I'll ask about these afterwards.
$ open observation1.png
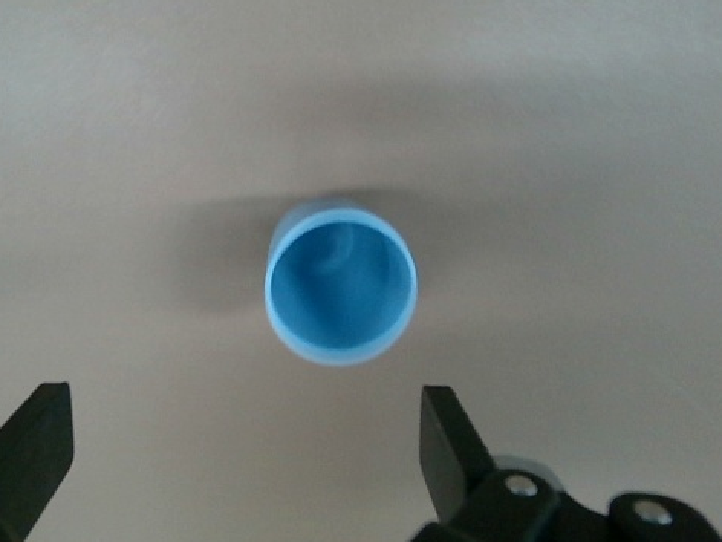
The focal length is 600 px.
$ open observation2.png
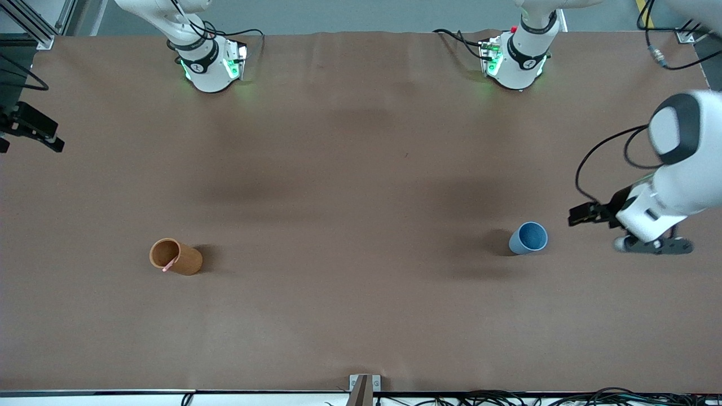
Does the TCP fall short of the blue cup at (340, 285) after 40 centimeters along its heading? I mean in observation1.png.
No.

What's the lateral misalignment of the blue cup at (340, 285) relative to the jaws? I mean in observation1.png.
Right 4.7 centimeters.

